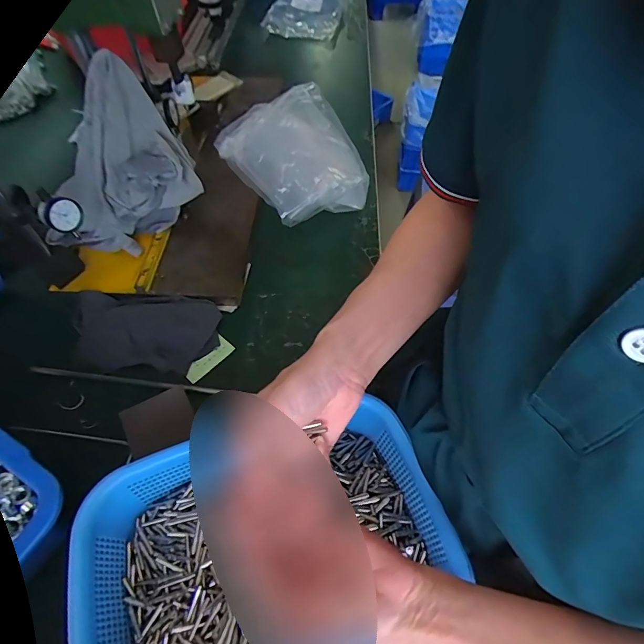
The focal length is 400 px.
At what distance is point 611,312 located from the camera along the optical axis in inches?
4.46

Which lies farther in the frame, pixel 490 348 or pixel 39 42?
pixel 39 42

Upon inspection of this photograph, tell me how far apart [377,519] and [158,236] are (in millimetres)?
450

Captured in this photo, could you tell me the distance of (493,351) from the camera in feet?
0.579

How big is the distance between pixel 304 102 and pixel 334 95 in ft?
1.876

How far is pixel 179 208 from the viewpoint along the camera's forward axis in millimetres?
554

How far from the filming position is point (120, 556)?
34.4 cm

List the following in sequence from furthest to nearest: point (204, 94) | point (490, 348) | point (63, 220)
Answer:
point (204, 94) > point (63, 220) > point (490, 348)

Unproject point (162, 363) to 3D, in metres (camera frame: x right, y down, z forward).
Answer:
(-0.188, 0.049, 0.471)

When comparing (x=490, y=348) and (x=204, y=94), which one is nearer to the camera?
(x=490, y=348)

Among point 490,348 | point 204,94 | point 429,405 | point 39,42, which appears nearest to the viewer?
point 490,348

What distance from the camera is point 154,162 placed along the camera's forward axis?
509 mm

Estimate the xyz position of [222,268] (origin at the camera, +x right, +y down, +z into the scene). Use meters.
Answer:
(-0.137, -0.074, 0.548)

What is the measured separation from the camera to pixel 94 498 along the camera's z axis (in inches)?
12.87

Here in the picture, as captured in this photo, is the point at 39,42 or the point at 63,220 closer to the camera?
the point at 63,220

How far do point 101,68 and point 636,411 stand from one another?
24.64 inches

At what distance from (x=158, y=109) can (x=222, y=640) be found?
0.594 meters

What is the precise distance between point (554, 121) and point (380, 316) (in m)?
0.171

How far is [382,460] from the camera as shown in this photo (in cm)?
40.2

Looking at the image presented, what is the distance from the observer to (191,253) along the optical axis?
1.812ft

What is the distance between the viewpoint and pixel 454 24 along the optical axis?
2.206m

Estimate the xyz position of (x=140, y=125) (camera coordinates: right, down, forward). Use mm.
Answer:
(-232, -251, 509)

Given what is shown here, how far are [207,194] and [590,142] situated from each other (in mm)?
546
